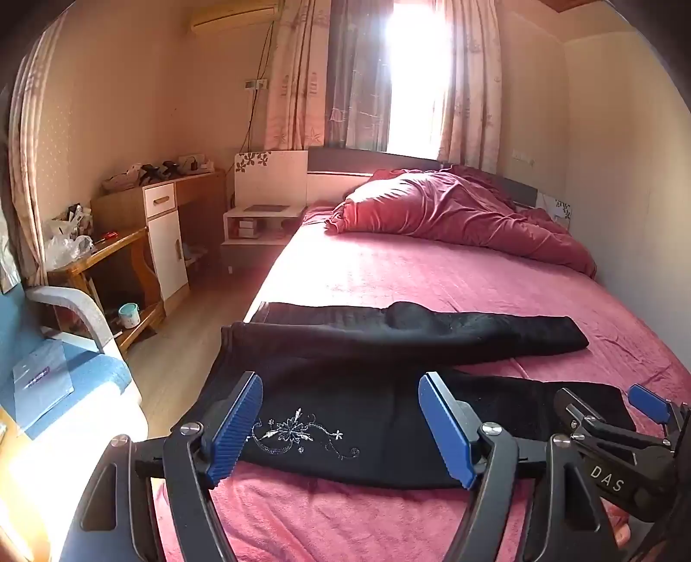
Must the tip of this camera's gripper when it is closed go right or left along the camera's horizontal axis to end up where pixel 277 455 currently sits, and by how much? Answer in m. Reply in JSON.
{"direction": "left", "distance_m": 0.077}

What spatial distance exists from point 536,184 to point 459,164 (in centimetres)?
86.1

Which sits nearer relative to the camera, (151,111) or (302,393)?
(302,393)

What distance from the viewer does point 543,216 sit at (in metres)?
1.472

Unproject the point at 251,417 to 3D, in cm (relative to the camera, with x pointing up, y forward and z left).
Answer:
(-5.0, 10.4, 3.8)

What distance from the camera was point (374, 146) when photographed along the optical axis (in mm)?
1754

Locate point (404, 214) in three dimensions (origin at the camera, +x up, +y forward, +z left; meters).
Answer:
(0.409, 1.148, -0.304)

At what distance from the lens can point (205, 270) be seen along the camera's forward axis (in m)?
1.933

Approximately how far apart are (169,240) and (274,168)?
3.071 feet

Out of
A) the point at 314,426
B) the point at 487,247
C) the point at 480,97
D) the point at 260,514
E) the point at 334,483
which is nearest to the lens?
the point at 260,514

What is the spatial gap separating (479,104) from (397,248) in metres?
1.616

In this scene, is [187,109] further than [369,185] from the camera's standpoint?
Yes

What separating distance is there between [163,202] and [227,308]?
765 millimetres

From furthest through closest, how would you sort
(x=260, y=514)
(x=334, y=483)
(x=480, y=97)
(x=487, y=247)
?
(x=480, y=97) > (x=487, y=247) > (x=334, y=483) > (x=260, y=514)

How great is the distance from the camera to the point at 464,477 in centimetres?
6.5

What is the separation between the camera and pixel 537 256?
1.101 meters

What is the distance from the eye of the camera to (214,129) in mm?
1723

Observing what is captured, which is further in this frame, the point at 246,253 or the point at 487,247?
the point at 246,253

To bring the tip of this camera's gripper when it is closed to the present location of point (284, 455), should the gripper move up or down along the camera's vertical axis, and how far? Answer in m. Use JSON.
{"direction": "down", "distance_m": 0.158}

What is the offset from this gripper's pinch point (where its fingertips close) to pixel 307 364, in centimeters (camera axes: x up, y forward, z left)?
(-6.3, 28.3, 5.0)

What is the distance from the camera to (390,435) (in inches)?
12.79

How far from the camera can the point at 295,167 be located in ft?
5.772

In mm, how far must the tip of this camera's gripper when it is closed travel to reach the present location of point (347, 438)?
239

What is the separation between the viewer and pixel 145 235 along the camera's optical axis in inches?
42.62

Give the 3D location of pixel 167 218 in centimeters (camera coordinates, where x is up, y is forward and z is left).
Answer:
(50.7, 127.9, 101.6)

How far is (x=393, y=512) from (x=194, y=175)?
2.095m

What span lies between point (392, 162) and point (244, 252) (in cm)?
123.7
